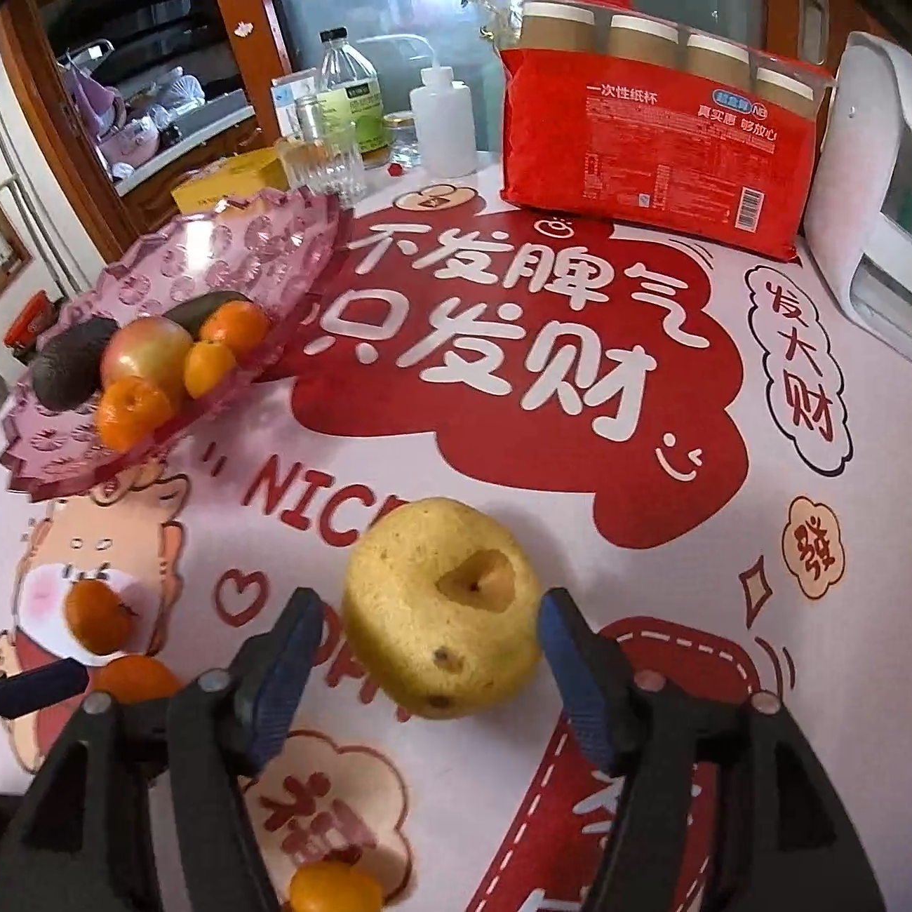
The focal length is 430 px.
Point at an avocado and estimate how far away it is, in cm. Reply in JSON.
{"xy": [71, 374], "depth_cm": 19.7}
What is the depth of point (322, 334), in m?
0.260
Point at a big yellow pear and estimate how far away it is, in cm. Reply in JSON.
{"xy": [442, 593], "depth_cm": 11.8}
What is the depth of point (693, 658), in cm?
14.3
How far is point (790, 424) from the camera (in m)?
0.187
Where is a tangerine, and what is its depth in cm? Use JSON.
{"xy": [134, 407], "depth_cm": 16.9}
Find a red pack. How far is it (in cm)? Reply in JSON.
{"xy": [609, 137], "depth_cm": 22.7}
